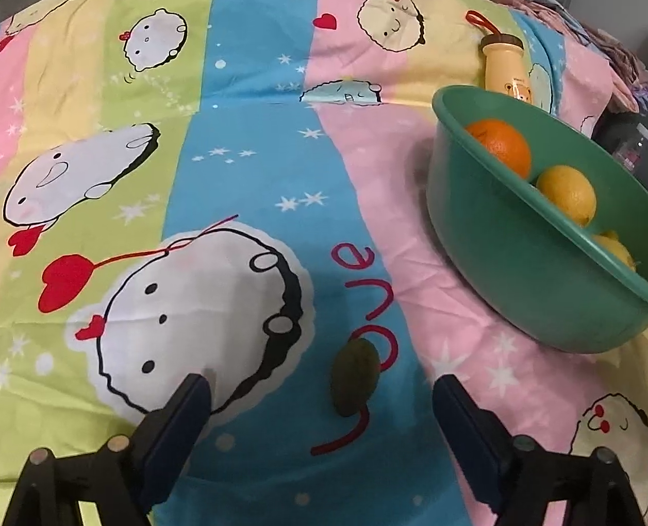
Prompt: Distance of the bed cover located at x=246, y=172 relative to the spot at pixel x=194, y=270?
[1] 9 centimeters [2] 18 centimeters
Response: [1] 9 centimeters

Prompt: Is distance camera to the spot at pixel x=262, y=144 smaller than 10 centimeters?
[1] No [2] Yes
Response: [1] No

Prompt: Estimate how far from the lens the bed cover located at x=246, y=172 is.
[1] 21 centimeters [2] 12 centimeters
Response: [1] 21 centimeters

Prompt: Which one is more in the foreground, the spot at pixel x=503, y=199 or the spot at pixel x=524, y=99?
[1] the spot at pixel x=524, y=99 [2] the spot at pixel x=503, y=199
Response: [2] the spot at pixel x=503, y=199

Prompt: Would you say the spot at pixel x=194, y=270 sits under 7 centimeters away from the camera?
[1] No [2] Yes
Response: [1] No

